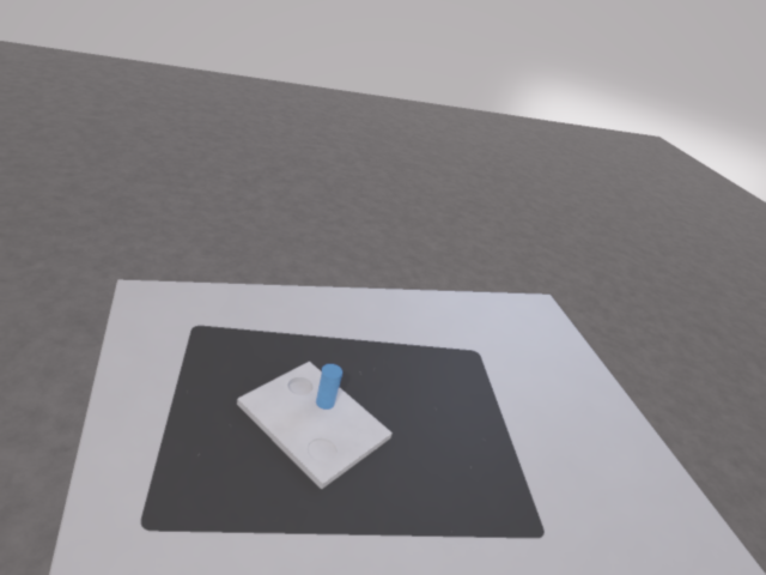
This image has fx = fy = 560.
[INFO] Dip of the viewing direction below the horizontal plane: 33 deg
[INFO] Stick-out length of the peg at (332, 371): 5.5 centimeters
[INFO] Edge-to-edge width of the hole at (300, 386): 3.3 centimeters
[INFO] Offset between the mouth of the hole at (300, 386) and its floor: 0.9 centimeters
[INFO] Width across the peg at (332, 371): 2.5 centimeters
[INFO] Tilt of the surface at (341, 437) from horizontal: 0 deg
